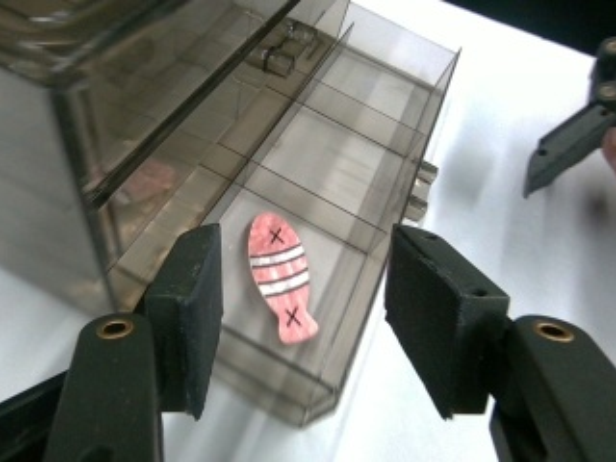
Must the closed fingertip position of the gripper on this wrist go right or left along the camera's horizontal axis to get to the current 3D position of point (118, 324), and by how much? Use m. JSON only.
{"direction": "left", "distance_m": 0.029}

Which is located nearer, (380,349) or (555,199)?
(380,349)

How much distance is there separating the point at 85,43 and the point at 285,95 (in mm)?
169

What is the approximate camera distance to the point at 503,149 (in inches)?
10.09

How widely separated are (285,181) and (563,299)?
13.9cm

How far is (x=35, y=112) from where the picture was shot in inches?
2.52

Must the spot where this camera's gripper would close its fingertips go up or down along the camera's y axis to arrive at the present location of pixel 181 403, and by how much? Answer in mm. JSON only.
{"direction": "down", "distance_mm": 23}

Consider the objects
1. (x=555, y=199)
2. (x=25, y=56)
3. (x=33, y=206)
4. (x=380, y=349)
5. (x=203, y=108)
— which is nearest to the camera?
(x=25, y=56)

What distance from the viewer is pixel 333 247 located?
184 mm

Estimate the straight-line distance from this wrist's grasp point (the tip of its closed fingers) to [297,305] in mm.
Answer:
46

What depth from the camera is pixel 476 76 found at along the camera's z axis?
0.296 metres

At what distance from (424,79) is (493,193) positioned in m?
0.087

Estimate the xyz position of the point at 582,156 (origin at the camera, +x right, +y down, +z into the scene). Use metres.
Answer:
(0.117, -0.032, 0.189)

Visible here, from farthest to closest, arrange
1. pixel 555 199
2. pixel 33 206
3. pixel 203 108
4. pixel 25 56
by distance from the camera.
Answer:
1. pixel 555 199
2. pixel 203 108
3. pixel 33 206
4. pixel 25 56

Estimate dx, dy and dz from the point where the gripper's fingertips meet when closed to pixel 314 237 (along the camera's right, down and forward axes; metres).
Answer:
(0.004, -0.005, 0.070)

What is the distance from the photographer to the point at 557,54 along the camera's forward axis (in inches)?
13.52

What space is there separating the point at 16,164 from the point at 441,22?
0.331 m

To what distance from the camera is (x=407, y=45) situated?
258 millimetres

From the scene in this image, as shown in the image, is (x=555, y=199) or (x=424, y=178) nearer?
(x=424, y=178)

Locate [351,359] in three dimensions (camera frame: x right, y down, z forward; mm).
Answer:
(13, 38, 127)

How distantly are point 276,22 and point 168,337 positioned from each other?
4.90 inches

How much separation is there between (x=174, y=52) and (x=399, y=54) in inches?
8.07

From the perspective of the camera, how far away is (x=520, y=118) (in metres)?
0.279

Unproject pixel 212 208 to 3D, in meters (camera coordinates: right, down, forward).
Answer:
(-0.041, -0.009, 0.177)

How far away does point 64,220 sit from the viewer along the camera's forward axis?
0.089m

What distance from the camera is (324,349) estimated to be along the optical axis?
0.156 m

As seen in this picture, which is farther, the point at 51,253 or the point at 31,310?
the point at 31,310
